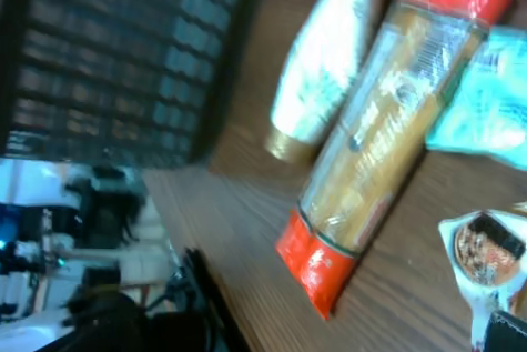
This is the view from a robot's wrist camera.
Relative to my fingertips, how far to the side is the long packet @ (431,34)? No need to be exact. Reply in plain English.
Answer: From here, 8 centimeters right.
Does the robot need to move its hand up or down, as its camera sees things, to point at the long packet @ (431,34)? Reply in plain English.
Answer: Looks like up.
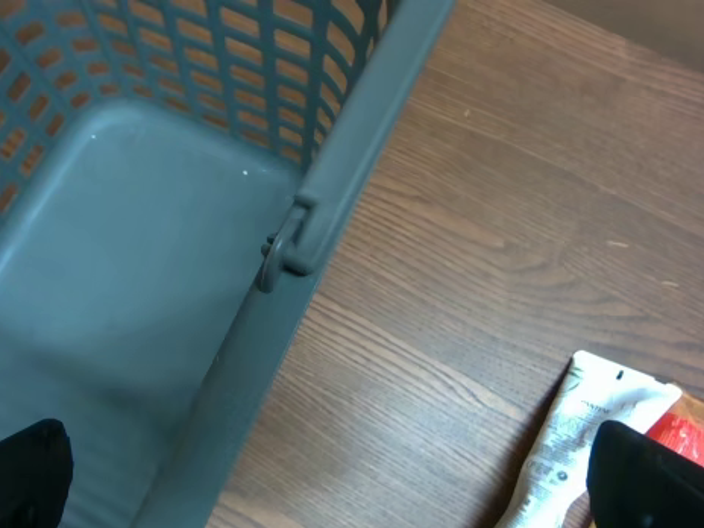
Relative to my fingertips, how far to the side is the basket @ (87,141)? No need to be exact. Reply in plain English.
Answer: From here, 20 centimeters left.
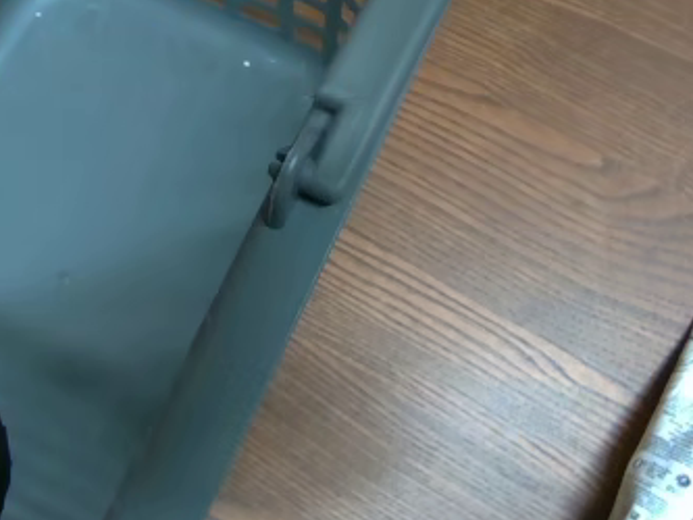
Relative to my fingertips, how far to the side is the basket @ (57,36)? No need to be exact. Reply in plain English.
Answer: From here, 19 centimeters left.
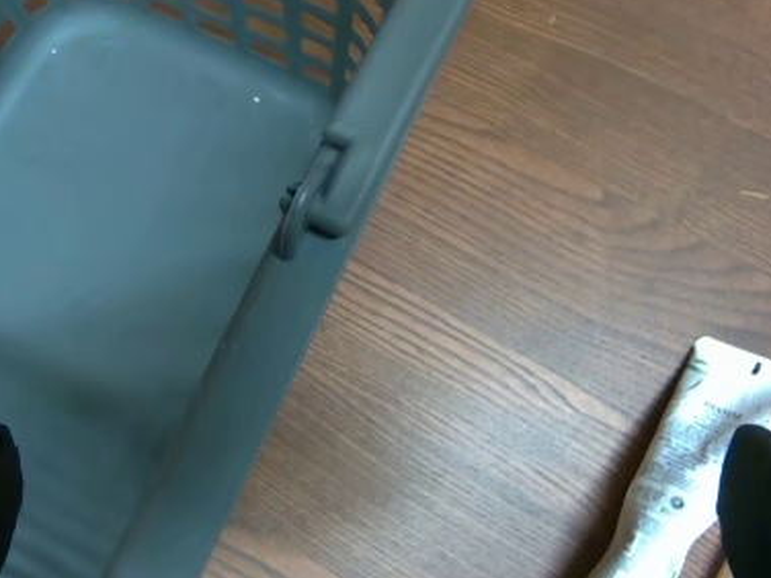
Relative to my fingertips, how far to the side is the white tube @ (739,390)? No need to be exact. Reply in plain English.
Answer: From here, 21 centimeters right.
